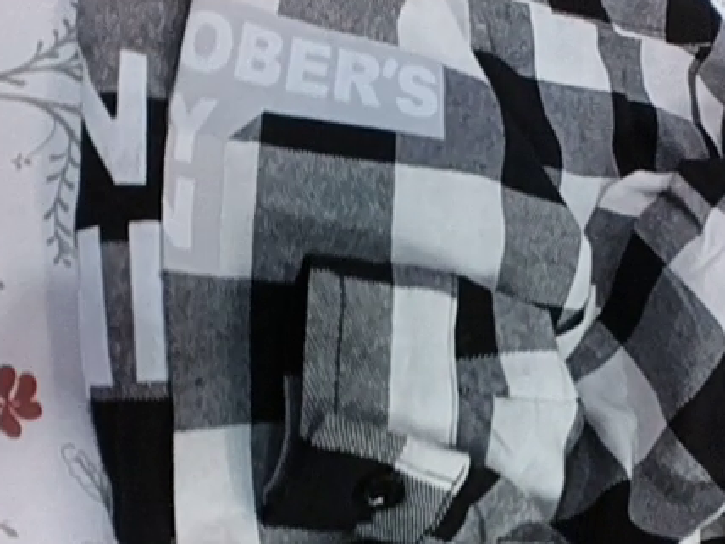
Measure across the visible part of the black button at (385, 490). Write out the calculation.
Real span ≈ 1.2 cm
Edges: (359, 499), (404, 484)
Apparent span = sqrt((404 - 359)^2 + (499 - 484)^2) = 47 px
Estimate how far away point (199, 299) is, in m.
0.126
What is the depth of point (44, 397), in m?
0.120
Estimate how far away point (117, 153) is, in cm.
11.6
